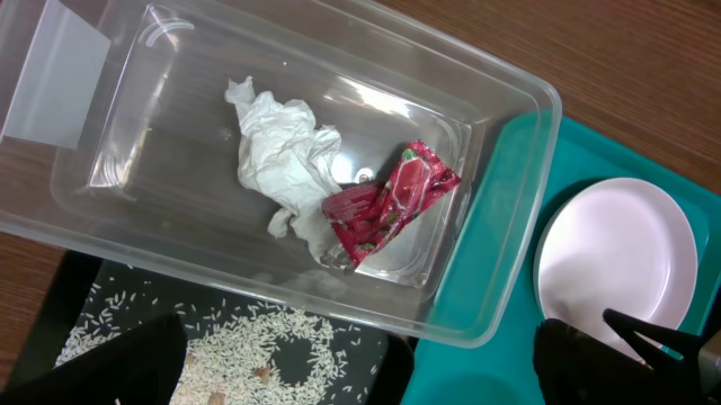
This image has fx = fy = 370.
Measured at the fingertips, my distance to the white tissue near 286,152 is nineteen centimetres.
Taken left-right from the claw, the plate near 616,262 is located twenty-six centimetres to the right.
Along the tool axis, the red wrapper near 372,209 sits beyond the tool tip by nineteen centimetres.
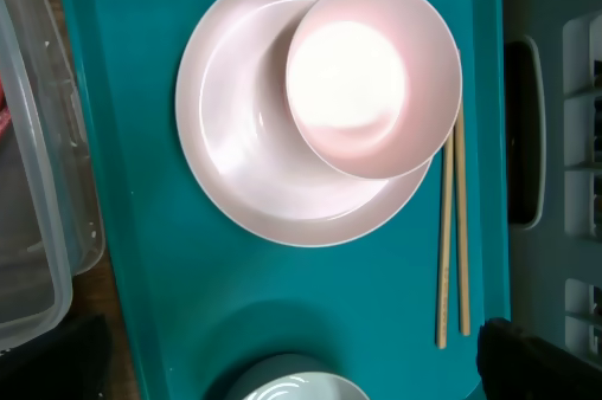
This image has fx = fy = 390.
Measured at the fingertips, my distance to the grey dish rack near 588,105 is twenty-eight centimetres.
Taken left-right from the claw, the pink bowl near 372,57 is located six centimetres to the right.
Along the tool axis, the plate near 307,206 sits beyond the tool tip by eighteen centimetres.
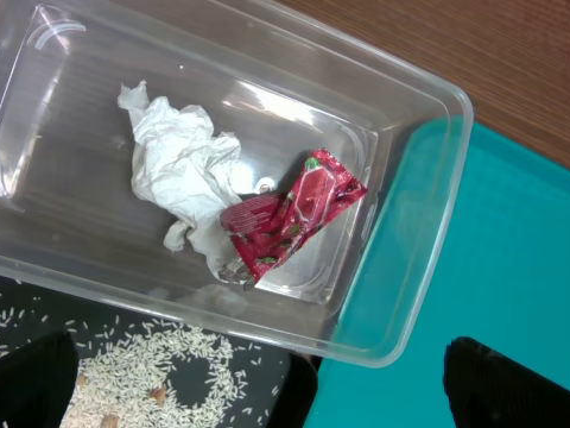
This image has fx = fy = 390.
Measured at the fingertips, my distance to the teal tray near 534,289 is forty centimetres.
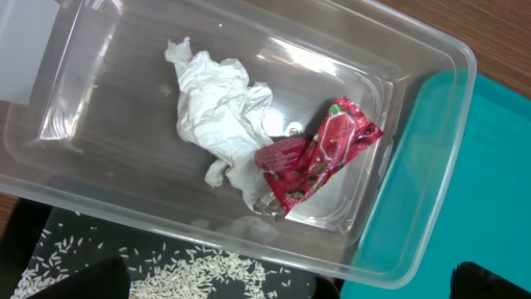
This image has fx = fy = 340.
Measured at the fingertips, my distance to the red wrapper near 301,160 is nineteen centimetres.
